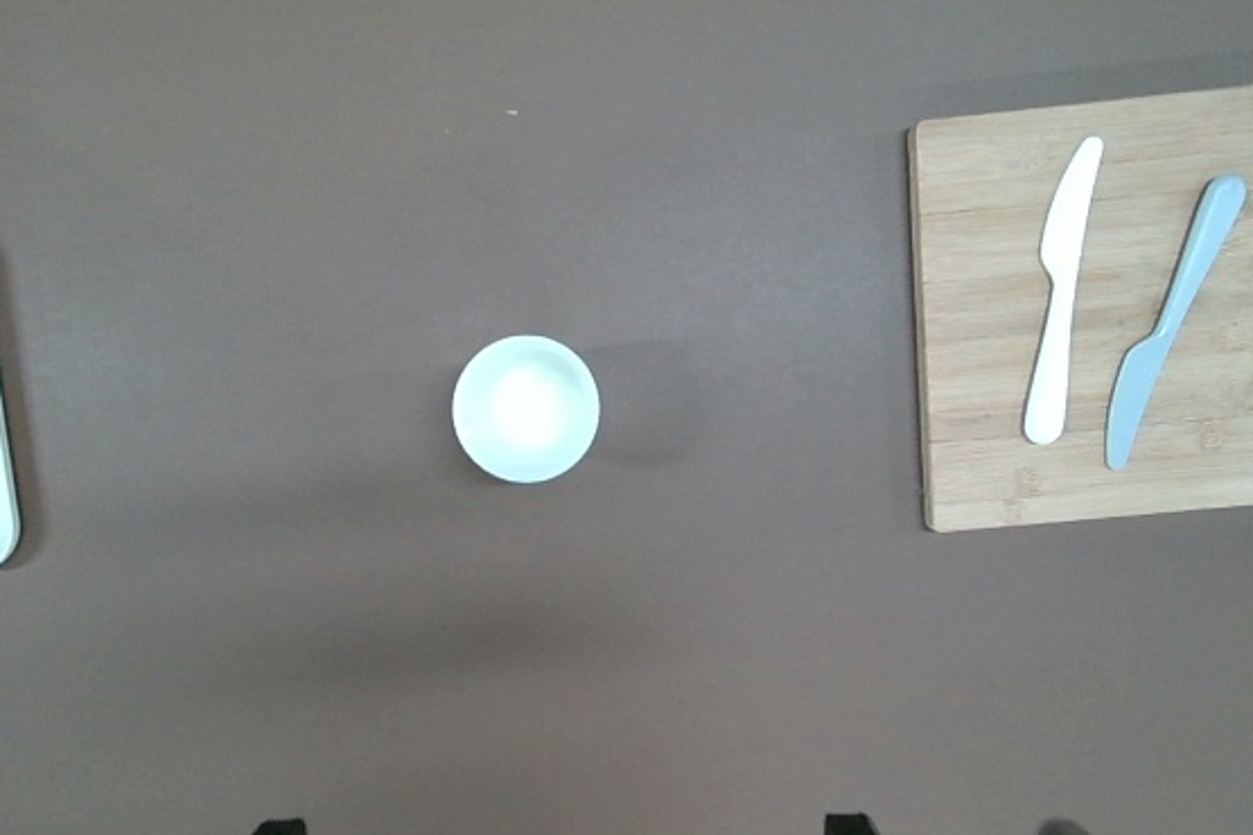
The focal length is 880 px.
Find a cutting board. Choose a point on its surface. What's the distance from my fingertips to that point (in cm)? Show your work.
Where the fingertips would meet: at (566, 829), depth: about 16.4 cm
Cutting board: at (1242, 418), depth: about 51.4 cm
Forward = object depth - fingertip depth = 51.4 - 16.4 = 35.0 cm
Right of the fingertips: about 37.9 cm
Down from the fingertips: about -11.5 cm
Straight-line distance = sqrt(forward^2 + right^2 + down^2) = sqrt(35.0^2 + 37.9^2 + (-11.5)^2) = 52.9 cm
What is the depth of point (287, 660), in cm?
56.2
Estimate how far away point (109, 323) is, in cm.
52.9
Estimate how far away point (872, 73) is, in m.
0.497
